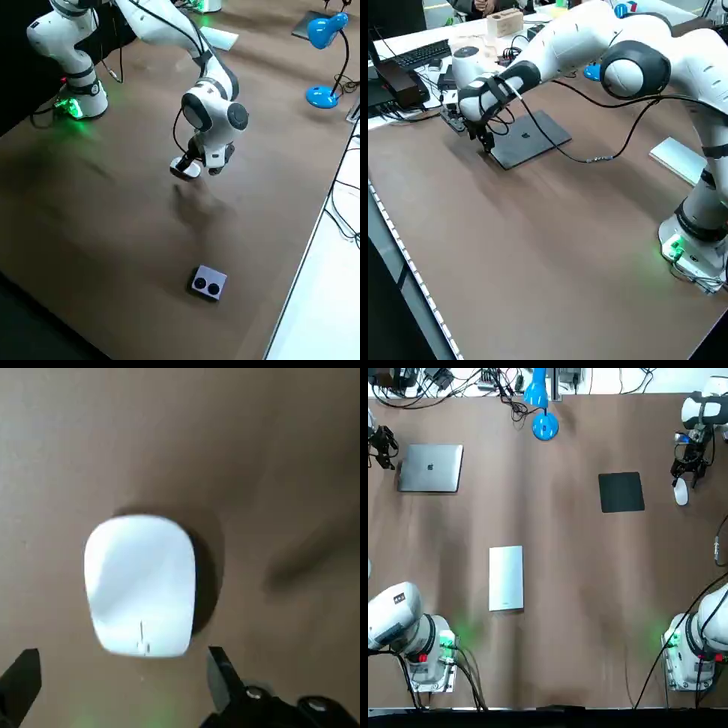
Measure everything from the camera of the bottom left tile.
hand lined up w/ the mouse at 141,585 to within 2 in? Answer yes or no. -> Yes.
